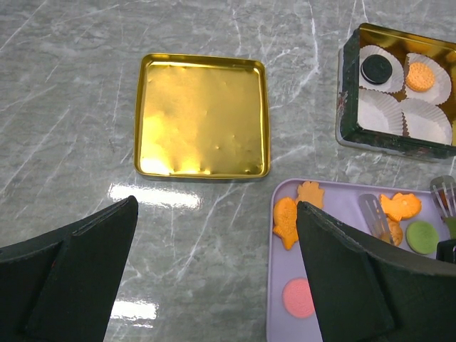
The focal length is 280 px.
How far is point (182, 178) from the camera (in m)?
0.36
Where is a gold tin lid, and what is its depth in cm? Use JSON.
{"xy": [201, 116], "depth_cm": 38.3}
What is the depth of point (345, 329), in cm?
8.8
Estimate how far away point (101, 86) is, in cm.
37.8
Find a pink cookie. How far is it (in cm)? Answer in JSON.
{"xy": [298, 297], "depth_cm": 33.3}
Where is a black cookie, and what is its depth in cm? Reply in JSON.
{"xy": [376, 69], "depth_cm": 42.0}
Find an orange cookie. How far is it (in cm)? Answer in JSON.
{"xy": [420, 76], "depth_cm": 42.7}
